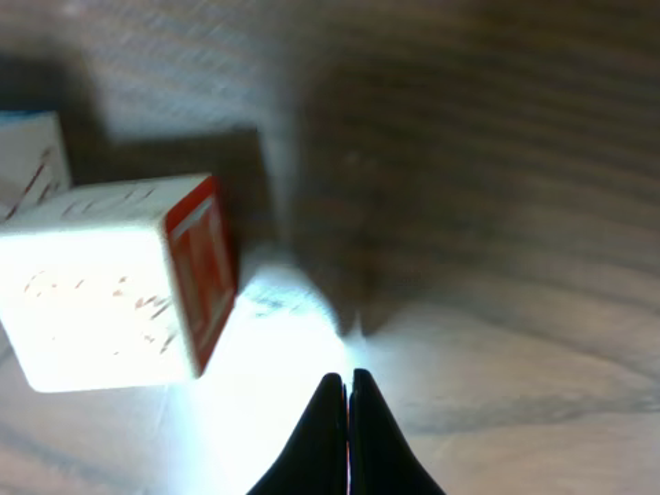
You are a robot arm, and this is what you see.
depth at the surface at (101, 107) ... 9 centimeters.
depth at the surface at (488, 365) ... 11 centimeters.
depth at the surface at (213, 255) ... 9 centimeters.
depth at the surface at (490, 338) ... 11 centimeters.
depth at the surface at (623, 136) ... 9 centimeters.
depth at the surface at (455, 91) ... 9 centimeters.
